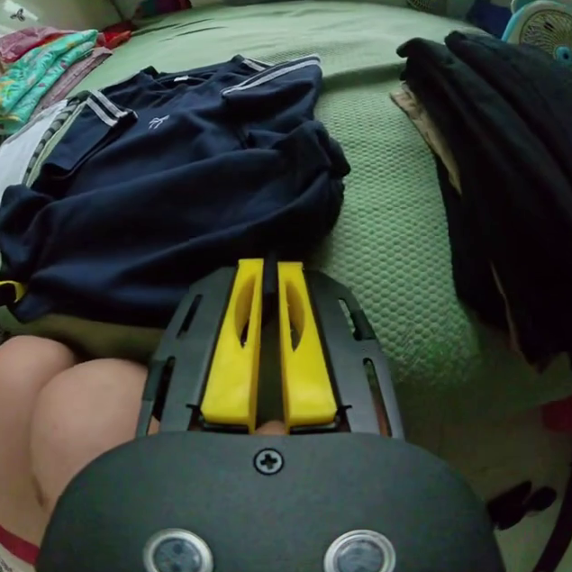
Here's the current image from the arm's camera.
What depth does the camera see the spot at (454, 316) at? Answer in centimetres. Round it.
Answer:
Around 17 centimetres
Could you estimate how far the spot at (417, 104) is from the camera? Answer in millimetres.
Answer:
Around 229 millimetres
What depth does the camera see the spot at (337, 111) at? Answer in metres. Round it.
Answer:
Around 0.26 metres
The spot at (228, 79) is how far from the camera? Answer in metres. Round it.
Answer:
Around 0.30 metres
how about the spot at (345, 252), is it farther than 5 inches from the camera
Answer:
Yes
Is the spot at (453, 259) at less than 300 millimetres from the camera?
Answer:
Yes
